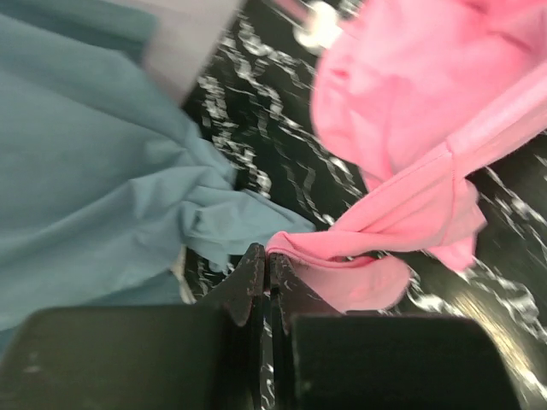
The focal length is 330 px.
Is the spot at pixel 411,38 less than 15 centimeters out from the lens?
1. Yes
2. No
2
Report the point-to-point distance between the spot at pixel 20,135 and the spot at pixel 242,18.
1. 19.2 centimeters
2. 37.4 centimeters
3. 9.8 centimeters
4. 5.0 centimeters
2
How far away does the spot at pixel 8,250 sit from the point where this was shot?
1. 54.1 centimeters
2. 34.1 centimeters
2
